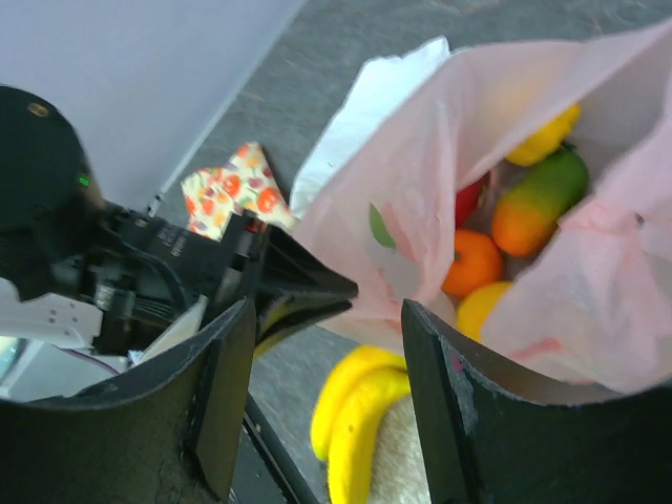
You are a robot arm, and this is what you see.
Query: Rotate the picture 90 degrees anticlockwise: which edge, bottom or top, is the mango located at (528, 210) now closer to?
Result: top
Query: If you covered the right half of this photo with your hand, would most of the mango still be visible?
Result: no
